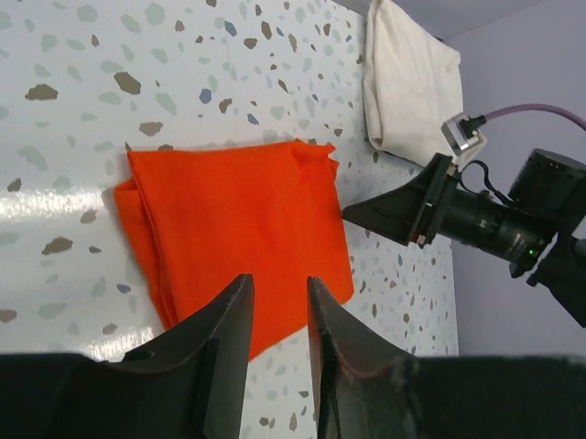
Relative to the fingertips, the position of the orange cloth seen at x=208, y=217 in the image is higher.
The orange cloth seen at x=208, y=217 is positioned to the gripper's left.
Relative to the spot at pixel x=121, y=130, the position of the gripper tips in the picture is lower.
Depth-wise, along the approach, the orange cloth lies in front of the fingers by 5.3 inches.
